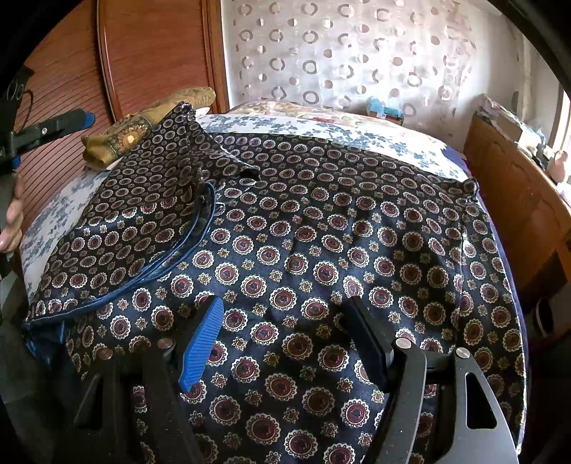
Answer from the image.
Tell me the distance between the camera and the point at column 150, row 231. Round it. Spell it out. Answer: seven inches
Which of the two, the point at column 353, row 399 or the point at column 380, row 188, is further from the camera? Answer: the point at column 380, row 188
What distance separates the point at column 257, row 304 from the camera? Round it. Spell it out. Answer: six inches
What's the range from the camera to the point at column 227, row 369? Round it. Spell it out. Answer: five inches
